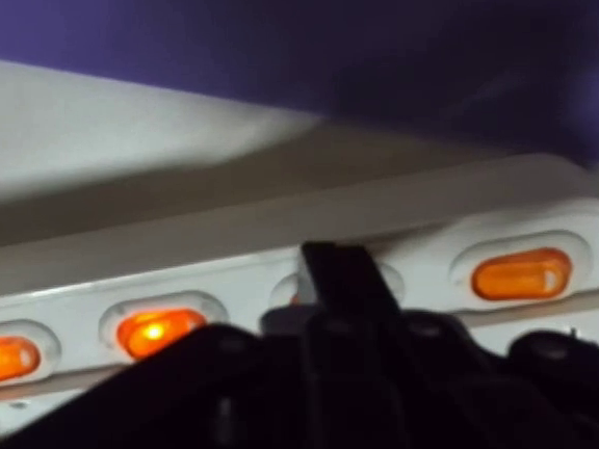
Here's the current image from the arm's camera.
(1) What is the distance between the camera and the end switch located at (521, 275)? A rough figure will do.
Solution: The distance from the camera to the end switch located at (521, 275) is 18 cm.
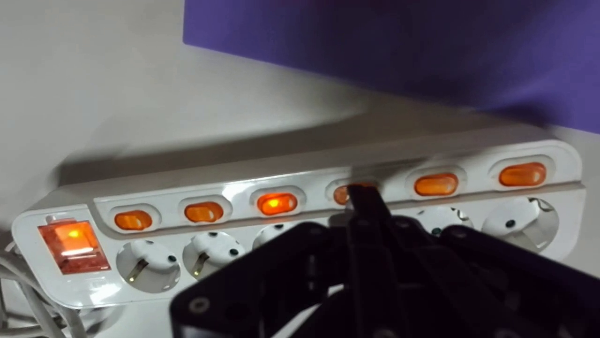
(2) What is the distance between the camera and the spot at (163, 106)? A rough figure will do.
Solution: The distance from the camera to the spot at (163, 106) is 21 cm.
